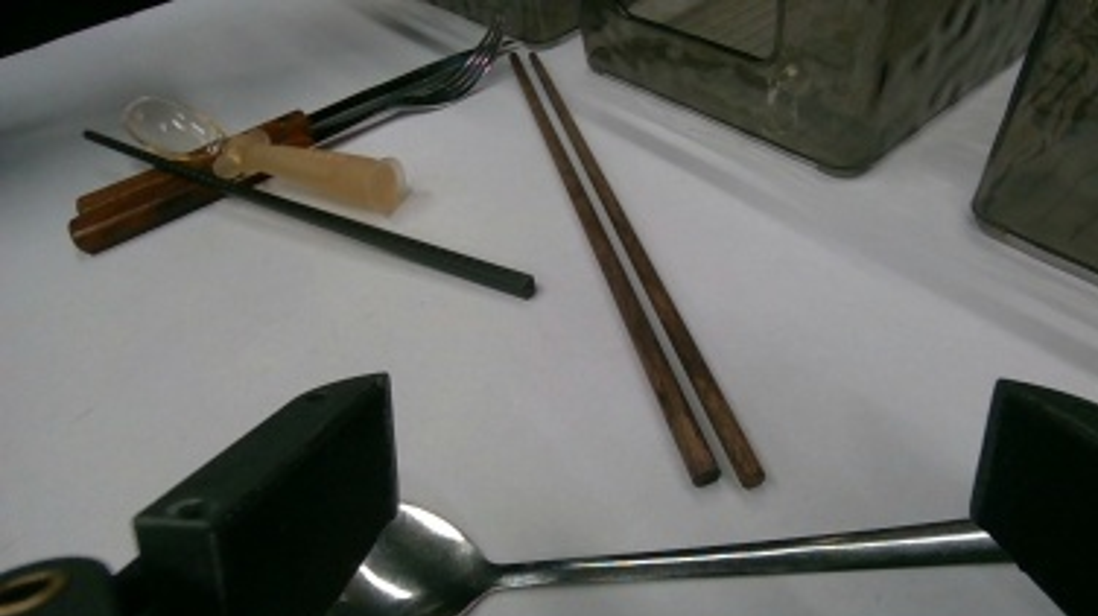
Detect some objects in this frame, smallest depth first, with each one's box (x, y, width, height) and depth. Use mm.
brown wooden chopstick: [511, 53, 207, 432]; 148 mm
transparent gray plastic container: [581, 0, 464, 175]; 200 mm
clear plastic spoon: [123, 96, 286, 117]; 266 mm

